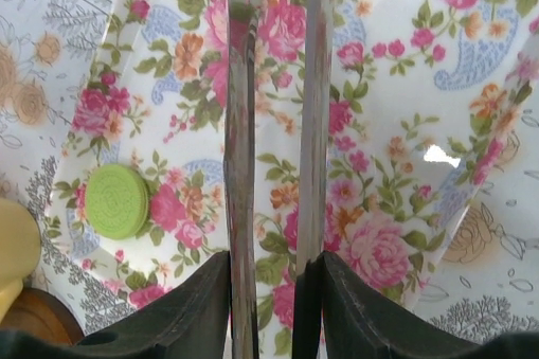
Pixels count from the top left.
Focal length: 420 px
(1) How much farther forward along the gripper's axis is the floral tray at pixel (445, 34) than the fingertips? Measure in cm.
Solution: 9.2
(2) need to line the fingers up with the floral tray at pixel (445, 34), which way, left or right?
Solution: right
